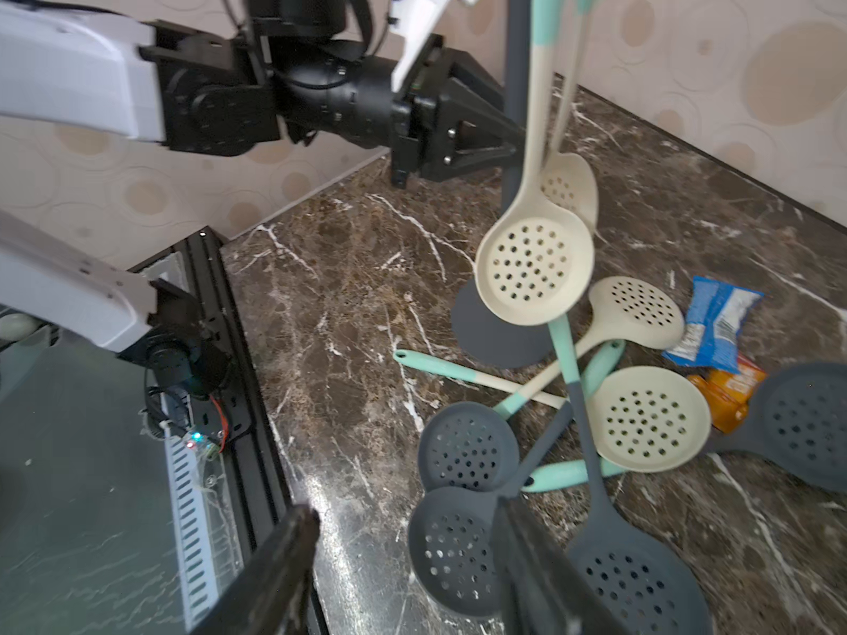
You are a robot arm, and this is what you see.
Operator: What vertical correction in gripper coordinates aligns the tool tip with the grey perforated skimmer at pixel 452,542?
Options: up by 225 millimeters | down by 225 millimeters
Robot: down by 225 millimeters
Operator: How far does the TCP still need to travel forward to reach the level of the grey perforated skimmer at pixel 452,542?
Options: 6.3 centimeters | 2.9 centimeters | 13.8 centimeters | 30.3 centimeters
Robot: 13.8 centimeters
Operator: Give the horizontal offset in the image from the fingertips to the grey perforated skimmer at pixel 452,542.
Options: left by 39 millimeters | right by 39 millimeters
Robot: right by 39 millimeters
